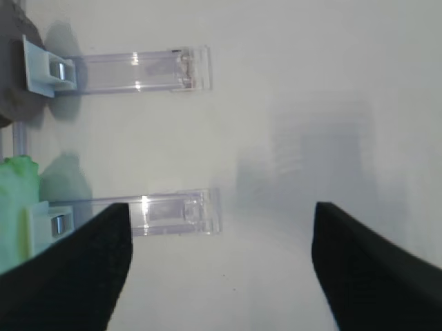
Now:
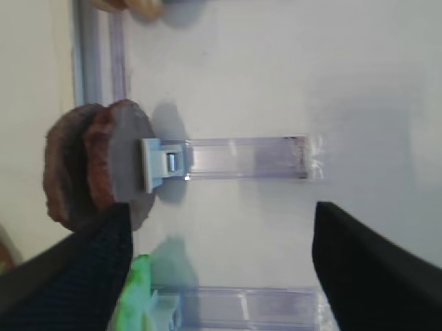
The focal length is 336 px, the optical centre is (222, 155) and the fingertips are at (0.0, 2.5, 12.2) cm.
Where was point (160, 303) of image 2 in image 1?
[50, 212]
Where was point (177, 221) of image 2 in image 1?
[72, 137]
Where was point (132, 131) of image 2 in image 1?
[12, 29]
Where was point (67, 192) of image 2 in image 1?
out of view
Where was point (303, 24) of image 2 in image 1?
out of view
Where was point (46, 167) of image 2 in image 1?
out of view
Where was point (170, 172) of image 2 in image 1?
[56, 77]
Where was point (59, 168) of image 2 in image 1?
out of view
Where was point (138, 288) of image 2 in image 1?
[15, 178]
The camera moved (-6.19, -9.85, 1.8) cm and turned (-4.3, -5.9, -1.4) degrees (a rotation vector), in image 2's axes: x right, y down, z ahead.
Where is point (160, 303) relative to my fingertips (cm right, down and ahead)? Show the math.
In image 1: (50, 212)
Lens distortion: small
With the camera's turn undone = (50, 212) rotated by (4.3, 5.9, 1.4) degrees = (92, 181)
Disparity in y = 181 - 303 = -122 px
Pixels from centre = 181 - 155 = 26 px
Depth = (focal length * move down - pixels from centre * move ahead) / disparity = (336 * (-9.85) - 26 * 1.8) / (-122) = (-3309.6 - 46.8) / (-122) = -3356.4 / (-122) = 27.5 cm
Right of the camera = (x - centre x) * depth / focal length = (160 - 222) * 27.5 / 336 = -5.1 cm
Down from the camera = (y - centre y) * depth / focal length = (303 - 155) * 27.5 / 336 = 12.1 cm
From the fingertips = (right, down, depth) - fingertips = (-5.1, 12.1, 27.5) - (0.0, 2.5, 12.2) = (-5.1, 9.6, 15.3) cm
Between the fingers? no
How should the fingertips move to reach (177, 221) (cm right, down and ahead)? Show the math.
In image 1: (72, 137)
Lens distortion: small
With the camera's turn undone = (72, 137) rotated by (4.3, 5.9, 1.4) degrees = (112, 110)
Disparity in y = 110 - 221 = -111 px
Pixels from centre = 110 - 155 = -45 px
Depth = (focal length * move down - pixels from centre * move ahead) / disparity = (336 * (-9.85) - (-45) * 1.8) / (-111) = (-3309.6 - (-81)) / (-111) = -3228.6 / (-111) = 29.1 cm
Right of the camera = (x - centre x) * depth / focal length = (177 - 222) * 29.1 / 336 = -3.9 cm
Down from the camera = (y - centre y) * depth / focal length = (221 - 155) * 29.1 / 336 = 5.7 cm
From the fingertips = (right, down, depth) - fingertips = (-3.9, 5.7, 29.1) - (0.0, 2.5, 12.2) = (-3.9, 3.2, 16.9) cm
Between the fingers? no
